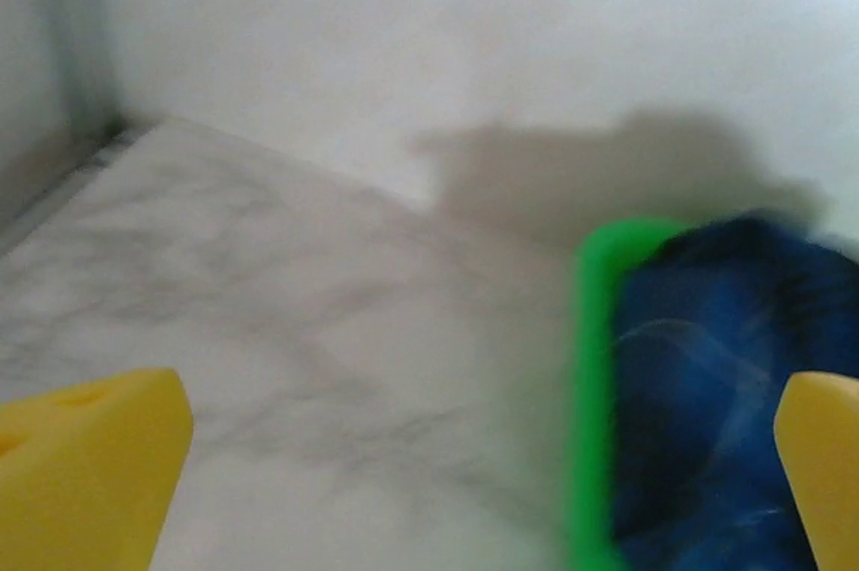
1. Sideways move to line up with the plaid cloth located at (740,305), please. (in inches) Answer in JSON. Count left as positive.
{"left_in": -5.2}
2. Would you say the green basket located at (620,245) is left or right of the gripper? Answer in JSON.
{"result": "right"}
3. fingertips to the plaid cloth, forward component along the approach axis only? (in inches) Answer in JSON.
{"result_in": 6.9}
